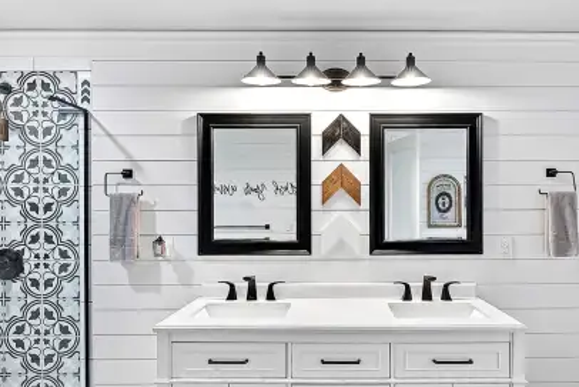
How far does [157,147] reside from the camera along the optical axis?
3.21 meters

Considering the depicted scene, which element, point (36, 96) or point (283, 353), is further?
point (36, 96)

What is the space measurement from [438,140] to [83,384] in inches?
97.0

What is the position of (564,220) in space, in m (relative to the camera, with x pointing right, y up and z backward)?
(1.54, -0.15, -2.89)

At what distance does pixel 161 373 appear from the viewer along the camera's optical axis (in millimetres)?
2422

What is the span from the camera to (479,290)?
3.01 metres

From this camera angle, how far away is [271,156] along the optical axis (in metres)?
3.14

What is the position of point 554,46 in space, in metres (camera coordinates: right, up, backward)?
(1.53, 0.85, -3.05)

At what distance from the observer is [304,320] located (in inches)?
97.7

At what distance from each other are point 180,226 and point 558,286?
7.27 feet

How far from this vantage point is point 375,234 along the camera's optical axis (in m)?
3.07

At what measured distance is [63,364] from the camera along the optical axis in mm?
3055

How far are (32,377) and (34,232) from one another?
75 centimetres

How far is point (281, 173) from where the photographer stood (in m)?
3.14

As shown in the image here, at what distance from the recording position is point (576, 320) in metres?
2.96

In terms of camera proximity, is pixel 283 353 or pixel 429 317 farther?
pixel 429 317

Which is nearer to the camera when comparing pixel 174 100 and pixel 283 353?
pixel 283 353

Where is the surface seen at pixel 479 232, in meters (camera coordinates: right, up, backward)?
(1.10, -0.22, -3.02)

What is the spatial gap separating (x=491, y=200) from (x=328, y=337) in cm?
134

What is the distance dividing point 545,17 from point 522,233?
3.88ft

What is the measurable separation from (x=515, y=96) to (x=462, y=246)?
0.92 m
